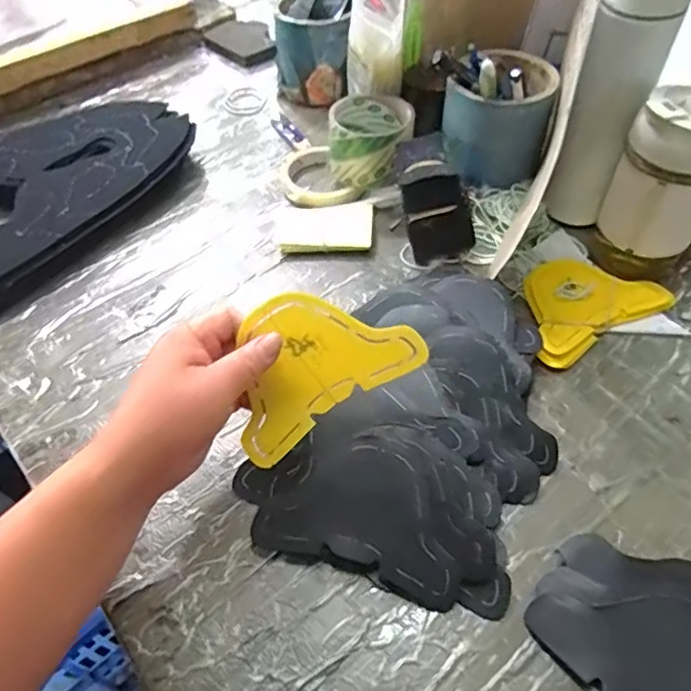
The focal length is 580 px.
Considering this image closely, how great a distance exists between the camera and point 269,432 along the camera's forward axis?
38.6 cm

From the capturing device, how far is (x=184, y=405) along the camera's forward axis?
322 millimetres

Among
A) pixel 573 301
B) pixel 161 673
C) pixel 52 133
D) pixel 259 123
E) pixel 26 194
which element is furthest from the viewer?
pixel 259 123

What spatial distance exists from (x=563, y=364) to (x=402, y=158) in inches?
9.21

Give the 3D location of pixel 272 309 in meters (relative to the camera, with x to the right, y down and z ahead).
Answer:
(-0.045, -0.022, 0.361)

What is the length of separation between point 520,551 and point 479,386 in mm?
117

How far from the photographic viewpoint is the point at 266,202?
0.62 metres

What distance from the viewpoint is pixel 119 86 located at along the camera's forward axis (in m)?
0.79

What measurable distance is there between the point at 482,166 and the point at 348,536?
0.41 m

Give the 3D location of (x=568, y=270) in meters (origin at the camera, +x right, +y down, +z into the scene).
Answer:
(0.204, -0.068, 0.532)

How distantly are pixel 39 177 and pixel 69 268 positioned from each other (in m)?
0.12

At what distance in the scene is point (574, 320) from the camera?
1.629 feet

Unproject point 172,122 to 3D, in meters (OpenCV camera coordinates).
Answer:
(-0.196, -0.253, 0.659)

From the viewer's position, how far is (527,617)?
0.35 meters

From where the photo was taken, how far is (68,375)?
0.48 metres

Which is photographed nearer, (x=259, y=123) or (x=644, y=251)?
(x=644, y=251)

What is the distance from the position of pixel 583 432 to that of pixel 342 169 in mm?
351

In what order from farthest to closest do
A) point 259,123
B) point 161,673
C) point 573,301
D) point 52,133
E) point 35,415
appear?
1. point 259,123
2. point 52,133
3. point 573,301
4. point 35,415
5. point 161,673

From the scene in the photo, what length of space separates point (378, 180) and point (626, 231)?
0.793ft

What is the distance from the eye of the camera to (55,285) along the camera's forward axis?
21.53 inches

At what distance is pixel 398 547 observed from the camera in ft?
1.22

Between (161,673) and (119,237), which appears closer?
(161,673)

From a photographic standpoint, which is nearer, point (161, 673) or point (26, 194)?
point (161, 673)
